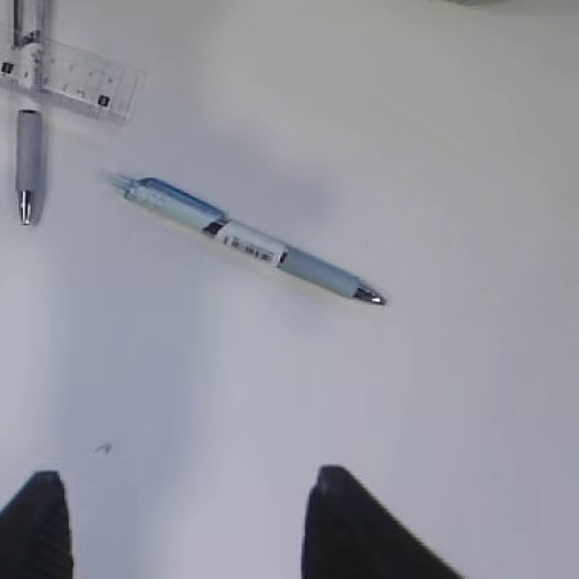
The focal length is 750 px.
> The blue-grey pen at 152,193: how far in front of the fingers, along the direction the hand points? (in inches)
10.4 in
